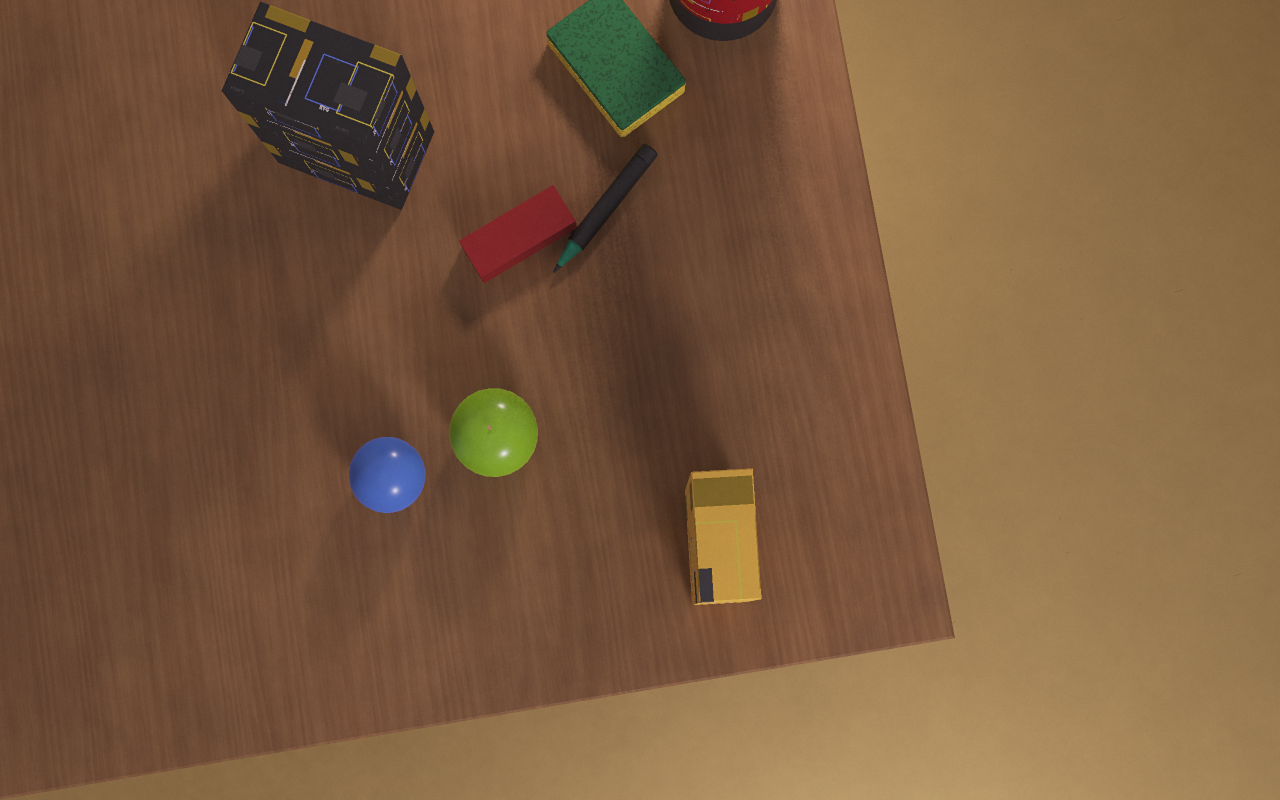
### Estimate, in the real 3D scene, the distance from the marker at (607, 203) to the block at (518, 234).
0.07 metres

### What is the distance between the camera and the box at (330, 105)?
1.16 metres

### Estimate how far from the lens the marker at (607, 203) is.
1.32 metres

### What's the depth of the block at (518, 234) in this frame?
1.31 metres

